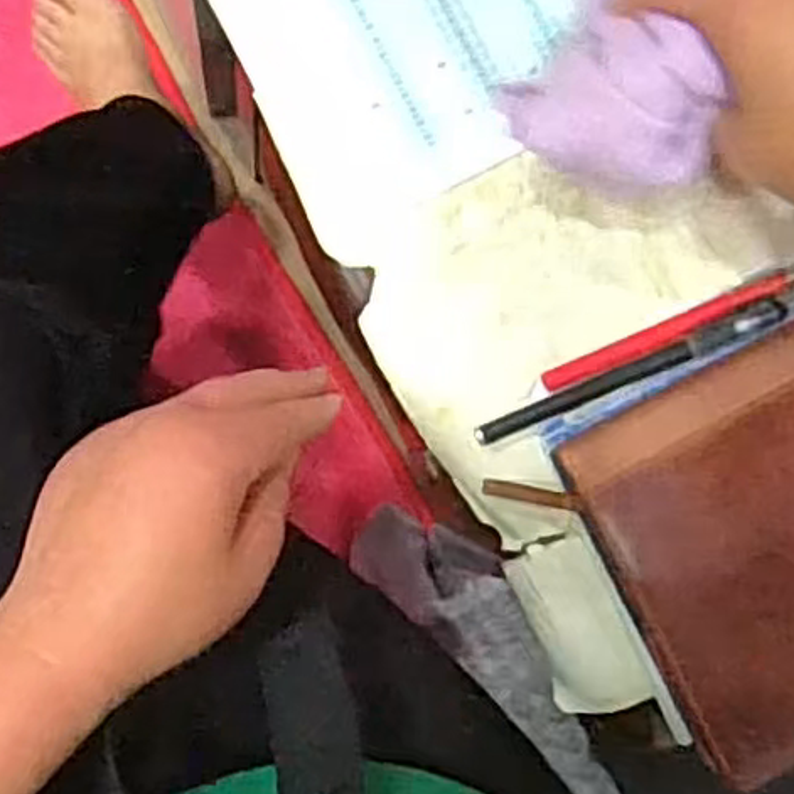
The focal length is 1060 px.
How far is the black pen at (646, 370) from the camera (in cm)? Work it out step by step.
Edges: (481, 442), (785, 304)
Real size across the view ≈ 14.1 cm
Apparent size = √((785 - 481)² + (442 - 304)²) = 334 px
Depth = focal length · real size / apparent size = 1060 · 14.1 / 334 = 44.7 cm
